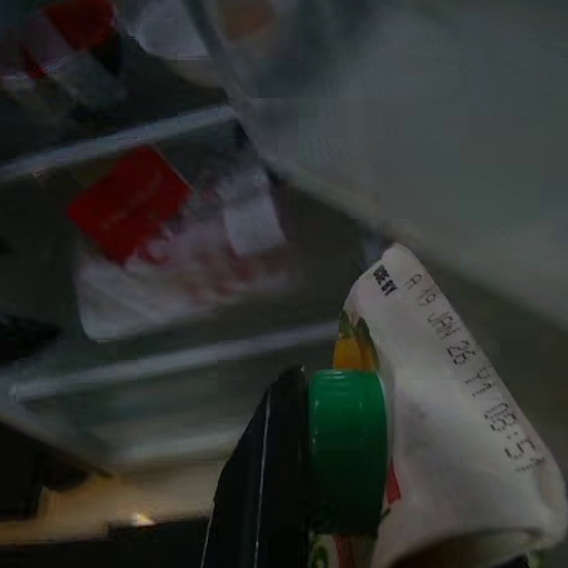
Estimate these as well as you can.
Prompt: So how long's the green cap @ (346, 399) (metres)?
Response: 0.025 metres.

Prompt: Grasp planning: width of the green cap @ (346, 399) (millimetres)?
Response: 12 millimetres.

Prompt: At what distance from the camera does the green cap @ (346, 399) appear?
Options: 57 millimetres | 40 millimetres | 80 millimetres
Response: 80 millimetres

